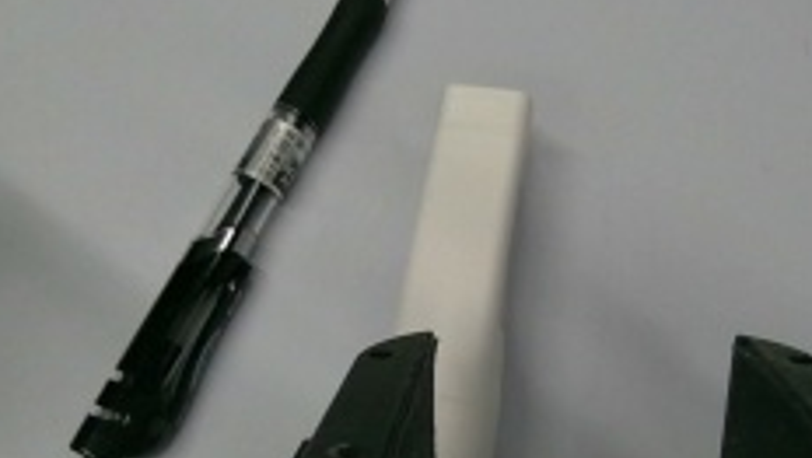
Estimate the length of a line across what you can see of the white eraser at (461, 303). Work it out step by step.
Physical span ≈ 1.8 cm
Edges: (405, 298), (499, 307)
Span in the image = √((499 − 405)² + (307 − 298)²) = 94 px
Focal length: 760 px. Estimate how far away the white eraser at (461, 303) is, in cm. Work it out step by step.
Depth = focal length × physical span / span in the image = 760 × 1.8 / 94 = 14.6 cm
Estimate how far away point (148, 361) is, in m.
0.152
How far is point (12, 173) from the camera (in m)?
0.178
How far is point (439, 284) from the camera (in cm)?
14.3
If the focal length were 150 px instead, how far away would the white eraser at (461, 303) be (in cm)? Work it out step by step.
Depth = focal length × physical span / span in the image = 150 × 1.8 / 94 = 2.9 cm
